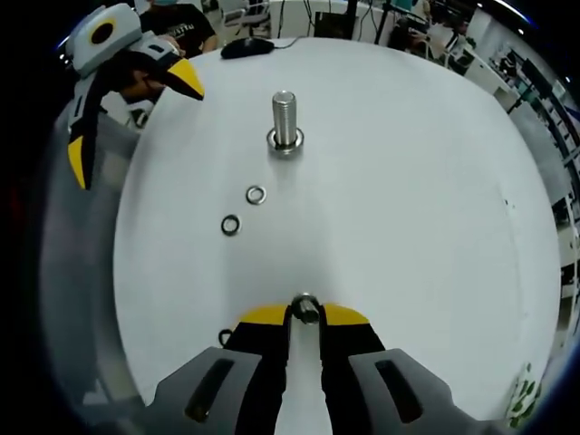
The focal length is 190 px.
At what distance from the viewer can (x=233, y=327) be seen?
0.138 m

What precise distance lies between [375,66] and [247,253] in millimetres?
400

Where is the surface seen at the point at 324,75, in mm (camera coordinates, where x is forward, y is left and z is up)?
(239, -45, 232)

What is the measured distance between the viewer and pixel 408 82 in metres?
0.252

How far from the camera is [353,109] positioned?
0.696 feet

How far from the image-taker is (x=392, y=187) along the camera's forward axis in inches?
6.99

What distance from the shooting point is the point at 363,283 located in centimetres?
15.0

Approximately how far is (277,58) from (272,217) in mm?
316

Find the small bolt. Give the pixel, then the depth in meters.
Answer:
[306,307], 0.123 meters

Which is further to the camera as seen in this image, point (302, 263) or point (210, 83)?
point (210, 83)

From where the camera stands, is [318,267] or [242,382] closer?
[242,382]

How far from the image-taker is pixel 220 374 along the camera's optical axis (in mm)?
44

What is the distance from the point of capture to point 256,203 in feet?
0.561

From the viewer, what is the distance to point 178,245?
0.159 meters

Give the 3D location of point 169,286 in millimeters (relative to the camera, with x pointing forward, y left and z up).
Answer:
(146, 121, -62)

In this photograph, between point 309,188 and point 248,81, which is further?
point 248,81

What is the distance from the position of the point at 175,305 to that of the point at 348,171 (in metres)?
0.212

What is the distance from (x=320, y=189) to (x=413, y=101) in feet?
0.824
